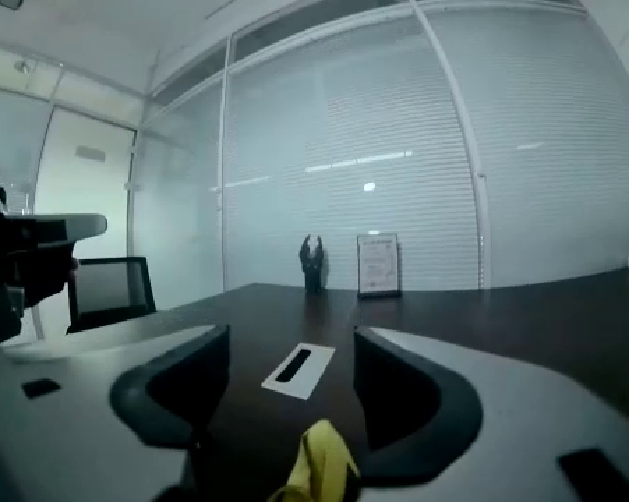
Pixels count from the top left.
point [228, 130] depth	1131 mm.
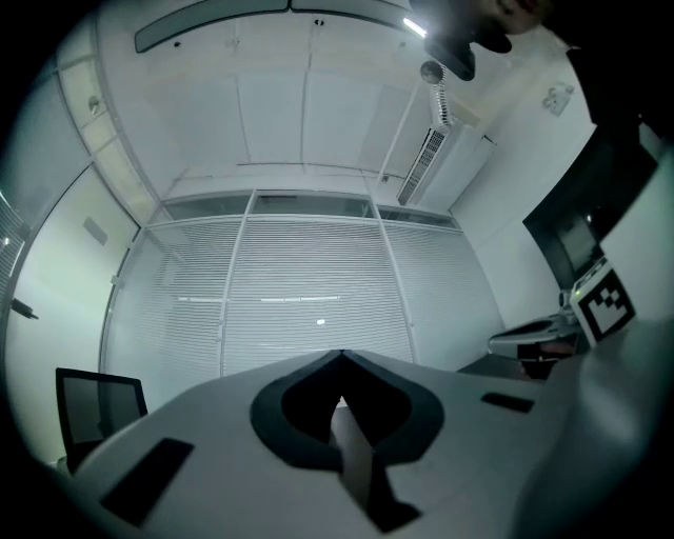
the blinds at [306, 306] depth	1050 mm.
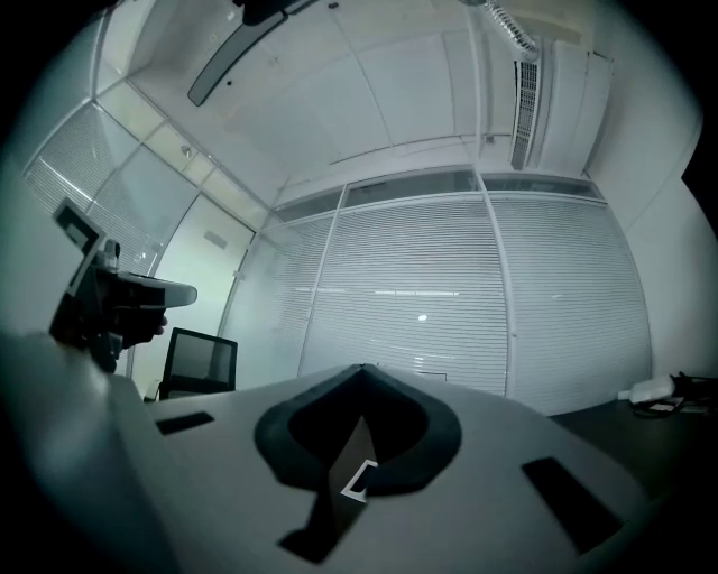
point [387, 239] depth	1256 mm.
